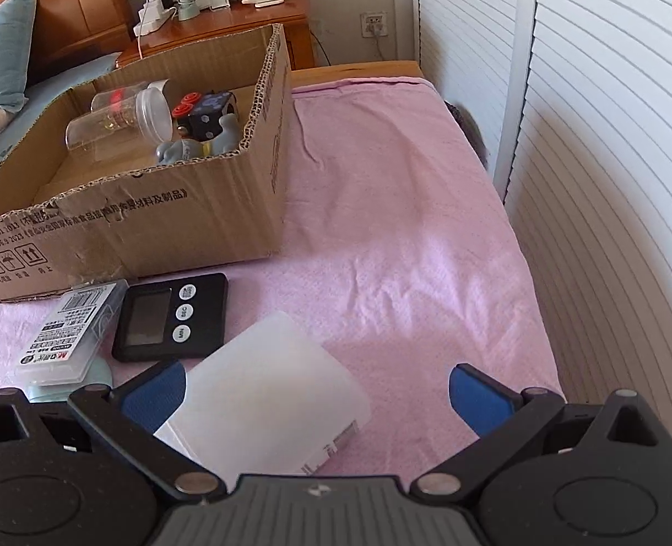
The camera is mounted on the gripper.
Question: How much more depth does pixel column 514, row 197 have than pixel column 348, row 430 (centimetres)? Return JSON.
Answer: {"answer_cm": 45.4}

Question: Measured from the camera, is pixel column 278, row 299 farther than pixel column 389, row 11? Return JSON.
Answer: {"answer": false}

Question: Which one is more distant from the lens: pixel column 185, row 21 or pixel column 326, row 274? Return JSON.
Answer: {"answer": "pixel column 185, row 21"}

